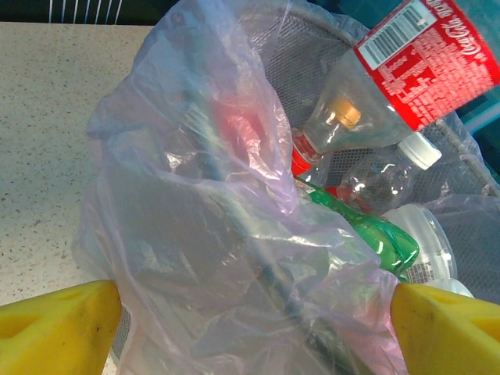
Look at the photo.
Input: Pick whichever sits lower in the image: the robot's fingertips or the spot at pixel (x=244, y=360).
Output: The spot at pixel (x=244, y=360) is lower in the image.
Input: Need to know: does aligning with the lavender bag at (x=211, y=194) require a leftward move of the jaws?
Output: yes
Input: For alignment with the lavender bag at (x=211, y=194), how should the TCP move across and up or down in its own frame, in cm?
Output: Move 1.2 cm left and 3.3 cm up.
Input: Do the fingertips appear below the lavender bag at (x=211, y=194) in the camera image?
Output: Yes.
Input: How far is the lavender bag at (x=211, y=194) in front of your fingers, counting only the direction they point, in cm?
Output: I'd say 0.6 cm.
